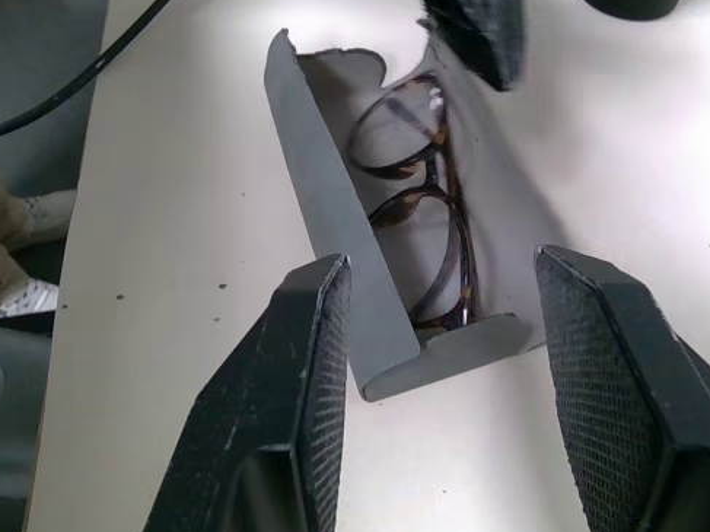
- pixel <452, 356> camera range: 178 millimetres.
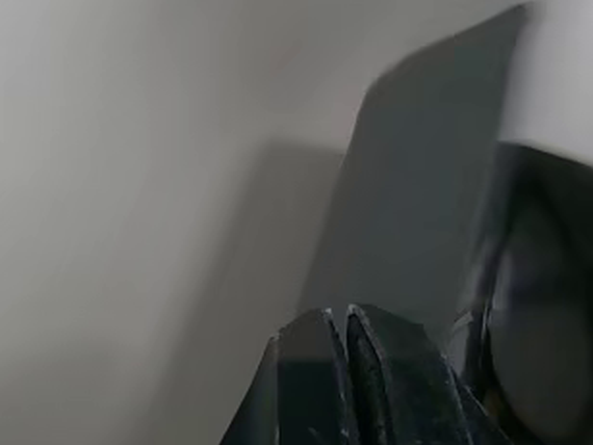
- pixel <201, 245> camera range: 160 millimetres.
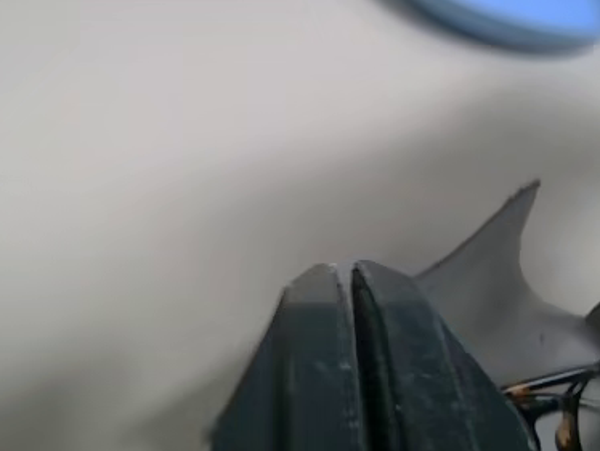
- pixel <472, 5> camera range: 376 millimetres.
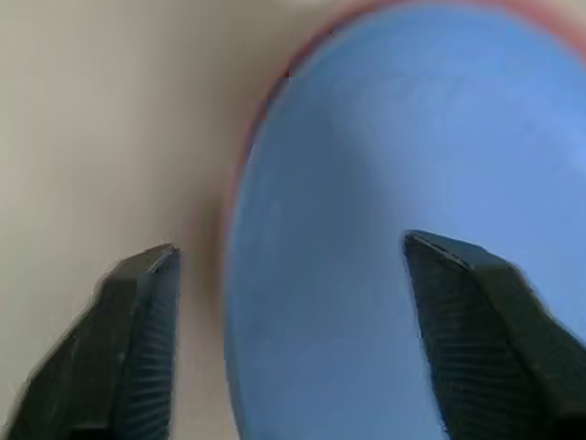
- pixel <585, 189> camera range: 209 millimetres.
